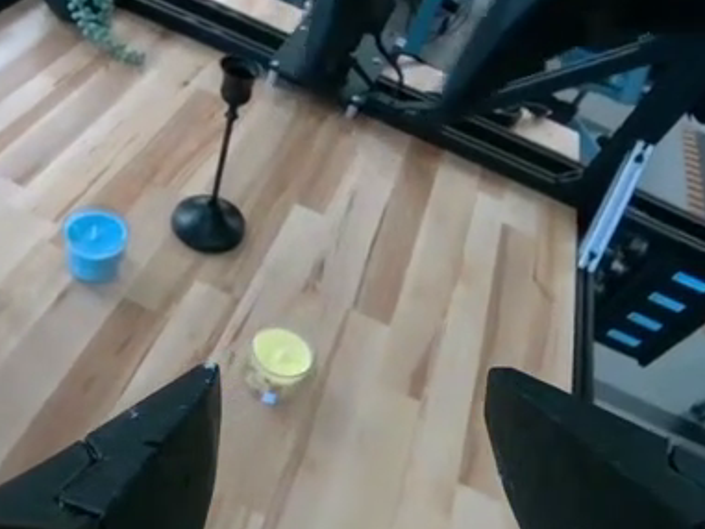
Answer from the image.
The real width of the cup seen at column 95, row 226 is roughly 4.6 centimetres.
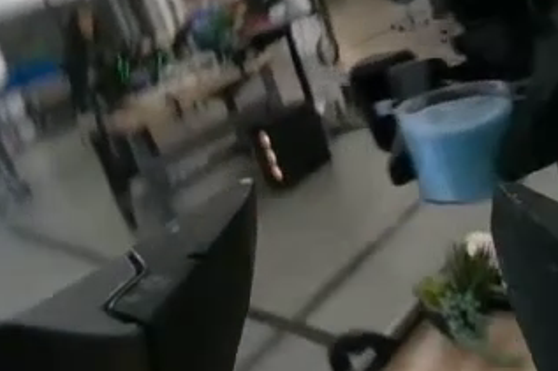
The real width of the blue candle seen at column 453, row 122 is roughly 4.2 centimetres.
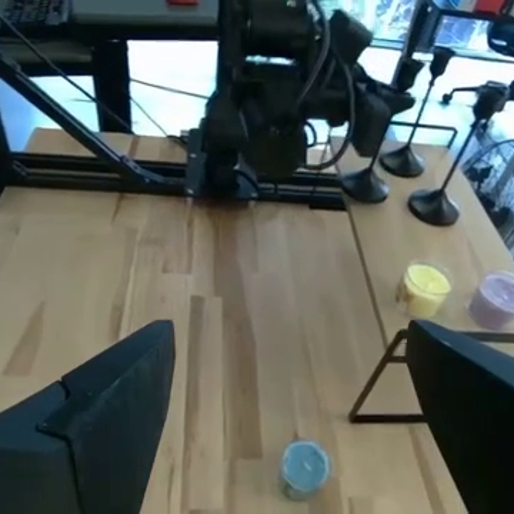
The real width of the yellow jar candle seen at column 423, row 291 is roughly 4.5 centimetres.
